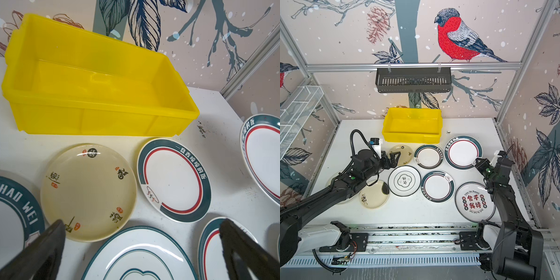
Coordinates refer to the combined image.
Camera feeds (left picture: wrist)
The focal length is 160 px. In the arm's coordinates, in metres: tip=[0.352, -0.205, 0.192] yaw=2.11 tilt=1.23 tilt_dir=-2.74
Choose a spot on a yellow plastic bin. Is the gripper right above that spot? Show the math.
Yellow plastic bin: at (98, 82)
Where the gripper would land: (93, 261)
Offset right in the image ~ -0.060 m (measured parallel to the ground, though from here the point appears right of the landing spot)
Offset up in the image ~ 0.373 m
Image right, in the arm's axes = (cos(yaw), sin(yaw)) = (cos(2.11), sin(2.11)) = (-0.513, 0.858)
Image up, in the arm's axes = (-sin(yaw), cos(yaw)) = (-0.858, -0.513)
Move = offset right * image right + offset up * image up = -0.060 * (-0.513, 0.858) + 0.373 * (-0.858, -0.513) = (-0.289, -0.243) m
New position = tip + move = (0.352, -0.205) + (-0.289, -0.243) = (0.063, -0.448) m
Distance to move = sqrt((-0.289)**2 + (-0.243)**2) = 0.378 m
Lined up (within 0.02 m)? 0.378 >= 0.02, so no
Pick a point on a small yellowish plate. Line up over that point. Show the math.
Small yellowish plate: at (88, 191)
Where the gripper would land: (93, 261)
Offset right in the image ~ -0.023 m
Offset up in the image ~ 0.091 m
Image right, in the arm's axes = (cos(yaw), sin(yaw)) = (cos(2.11), sin(2.11)) = (-0.513, 0.858)
Image up, in the arm's axes = (-sin(yaw), cos(yaw)) = (-0.858, -0.513)
Move = offset right * image right + offset up * image up = -0.023 * (-0.513, 0.858) + 0.091 * (-0.858, -0.513) = (-0.066, -0.066) m
New position = tip + move = (0.352, -0.205) + (-0.066, -0.066) = (0.286, -0.271) m
Distance to move = sqrt((-0.066)**2 + (-0.066)**2) = 0.093 m
Lined up before the move (within 0.02 m)? 0.093 >= 0.02, so no
